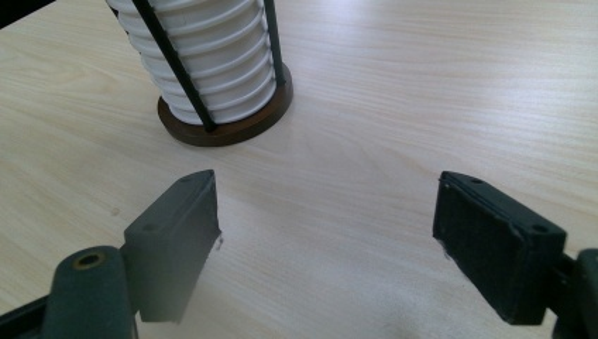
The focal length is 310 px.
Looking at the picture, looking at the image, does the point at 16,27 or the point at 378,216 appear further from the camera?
the point at 16,27

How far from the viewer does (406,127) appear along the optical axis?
0.669 ft

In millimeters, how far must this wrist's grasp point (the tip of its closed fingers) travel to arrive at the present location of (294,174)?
80

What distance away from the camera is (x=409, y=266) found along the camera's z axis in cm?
14.8

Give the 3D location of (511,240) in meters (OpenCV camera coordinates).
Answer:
(0.046, 0.016, 0.066)

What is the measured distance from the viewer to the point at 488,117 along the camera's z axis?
200 mm

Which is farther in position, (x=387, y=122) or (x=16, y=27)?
(x=16, y=27)

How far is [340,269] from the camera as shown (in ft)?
0.497

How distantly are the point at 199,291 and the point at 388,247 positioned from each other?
3.85 inches

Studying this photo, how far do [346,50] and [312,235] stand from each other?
179 mm

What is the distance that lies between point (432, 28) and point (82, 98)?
1.065 feet

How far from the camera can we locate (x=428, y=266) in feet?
0.481

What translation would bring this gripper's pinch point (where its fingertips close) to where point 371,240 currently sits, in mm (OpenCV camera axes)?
(29, 31, 46)

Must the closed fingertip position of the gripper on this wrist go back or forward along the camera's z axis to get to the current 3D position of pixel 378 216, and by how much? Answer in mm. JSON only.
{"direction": "forward", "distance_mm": 54}

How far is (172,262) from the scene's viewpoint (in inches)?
2.70

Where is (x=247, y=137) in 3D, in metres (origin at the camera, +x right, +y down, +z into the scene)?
(-0.036, -0.022, 0.215)

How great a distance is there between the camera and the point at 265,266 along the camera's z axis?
15.8cm

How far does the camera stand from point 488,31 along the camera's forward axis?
26.1 cm

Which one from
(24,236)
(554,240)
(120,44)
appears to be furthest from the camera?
(120,44)

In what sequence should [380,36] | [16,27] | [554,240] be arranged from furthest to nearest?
[16,27] > [380,36] > [554,240]

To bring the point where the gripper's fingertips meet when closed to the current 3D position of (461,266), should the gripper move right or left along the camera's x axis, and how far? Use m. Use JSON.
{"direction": "right", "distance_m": 0.037}

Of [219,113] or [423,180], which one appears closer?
[423,180]

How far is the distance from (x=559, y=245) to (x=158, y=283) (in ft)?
0.282

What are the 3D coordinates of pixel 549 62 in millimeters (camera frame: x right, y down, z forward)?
(186, -79, 226)

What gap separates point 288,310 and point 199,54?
0.144 m

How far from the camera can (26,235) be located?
0.190 meters

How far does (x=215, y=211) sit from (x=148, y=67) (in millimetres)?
138
